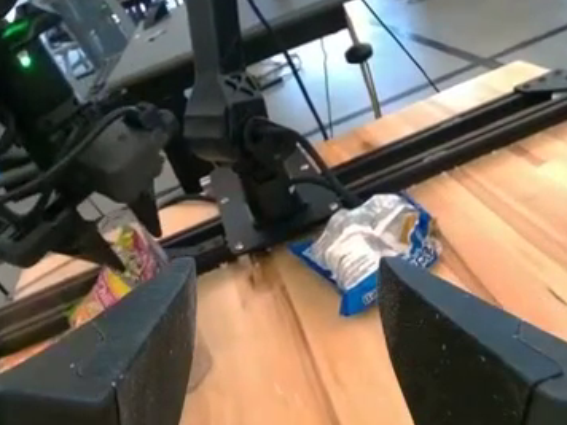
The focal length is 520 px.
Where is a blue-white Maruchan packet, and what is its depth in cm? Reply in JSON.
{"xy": [373, 231], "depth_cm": 46.6}
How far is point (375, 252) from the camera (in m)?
0.447
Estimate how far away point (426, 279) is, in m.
0.092
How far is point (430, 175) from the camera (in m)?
0.563
